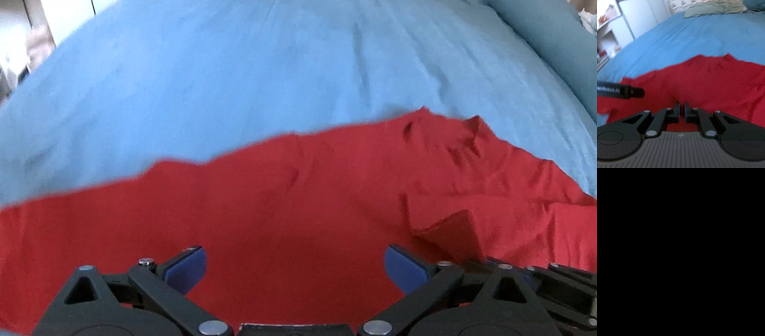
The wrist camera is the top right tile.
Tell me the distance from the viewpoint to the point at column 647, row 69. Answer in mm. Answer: ~303 millimetres
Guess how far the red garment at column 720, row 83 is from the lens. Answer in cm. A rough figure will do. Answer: ~19 centimetres
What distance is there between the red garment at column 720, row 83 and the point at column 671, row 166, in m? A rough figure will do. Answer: ~0.18 metres
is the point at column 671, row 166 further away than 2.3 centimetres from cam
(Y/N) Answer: Y
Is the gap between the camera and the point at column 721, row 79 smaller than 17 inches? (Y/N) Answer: Y
